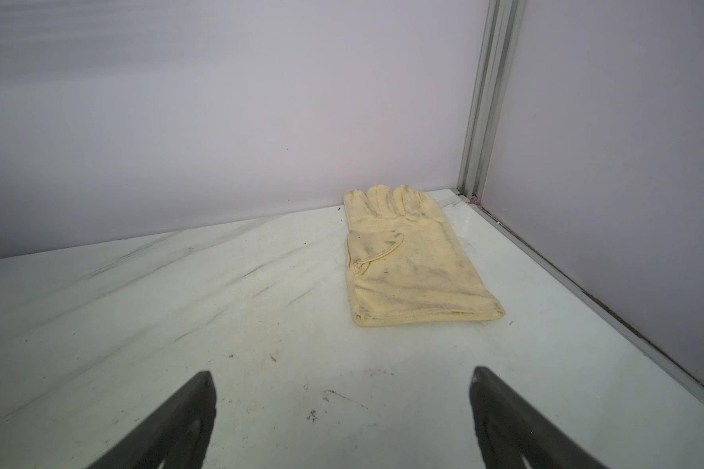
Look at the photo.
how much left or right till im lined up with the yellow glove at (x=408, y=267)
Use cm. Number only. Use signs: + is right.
7.3
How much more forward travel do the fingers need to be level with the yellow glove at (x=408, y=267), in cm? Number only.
18.0
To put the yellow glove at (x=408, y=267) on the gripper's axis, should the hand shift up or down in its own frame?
down
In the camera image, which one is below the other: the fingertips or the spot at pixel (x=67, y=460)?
the spot at pixel (x=67, y=460)
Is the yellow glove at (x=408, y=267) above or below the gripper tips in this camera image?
above
